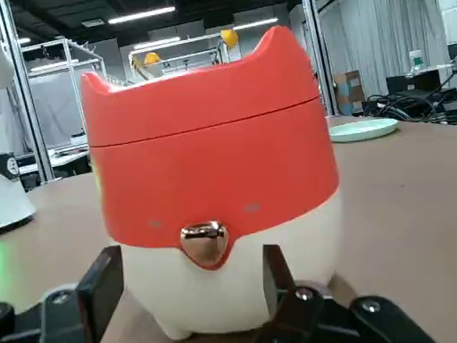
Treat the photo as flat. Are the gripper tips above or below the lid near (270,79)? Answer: below
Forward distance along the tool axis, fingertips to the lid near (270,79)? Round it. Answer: 4 centimeters
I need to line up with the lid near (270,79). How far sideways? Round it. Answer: 4 centimeters right
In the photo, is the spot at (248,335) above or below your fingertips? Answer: below
